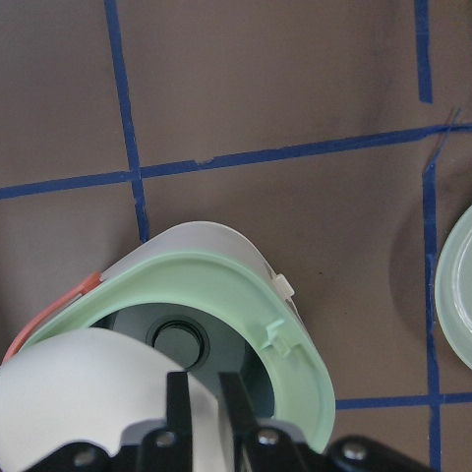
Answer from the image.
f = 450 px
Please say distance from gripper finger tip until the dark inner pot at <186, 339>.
Roughly 23.0 cm.
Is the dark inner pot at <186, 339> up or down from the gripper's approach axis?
Down.
